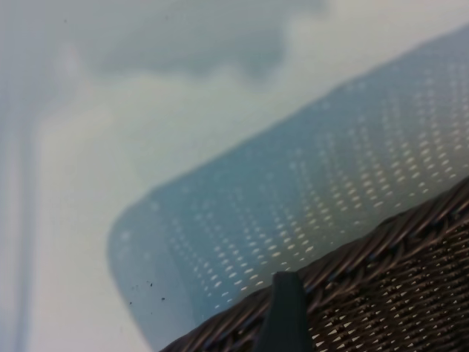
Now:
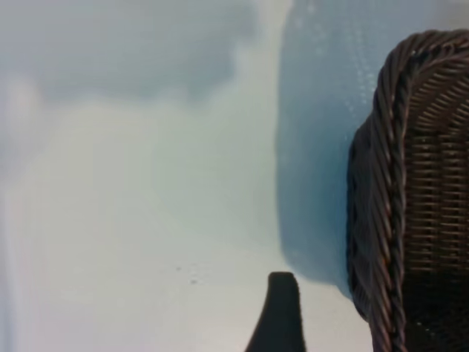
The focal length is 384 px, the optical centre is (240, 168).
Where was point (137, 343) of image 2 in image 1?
out of view
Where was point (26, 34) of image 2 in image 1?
out of view
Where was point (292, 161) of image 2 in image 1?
[266, 176]
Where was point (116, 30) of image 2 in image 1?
[63, 30]
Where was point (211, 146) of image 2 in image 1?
[172, 160]
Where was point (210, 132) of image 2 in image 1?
[172, 144]
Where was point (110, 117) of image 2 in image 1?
[59, 129]
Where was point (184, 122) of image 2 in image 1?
[142, 133]
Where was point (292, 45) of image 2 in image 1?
[267, 42]
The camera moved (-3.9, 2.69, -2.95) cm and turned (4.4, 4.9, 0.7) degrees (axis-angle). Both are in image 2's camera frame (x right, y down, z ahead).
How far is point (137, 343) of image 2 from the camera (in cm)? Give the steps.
Match in image 1: out of view, so can't triangulate
Depth ≈ 23.7 cm
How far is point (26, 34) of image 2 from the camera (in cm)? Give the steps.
Match in image 1: out of view, so can't triangulate
Depth ≈ 22.8 cm
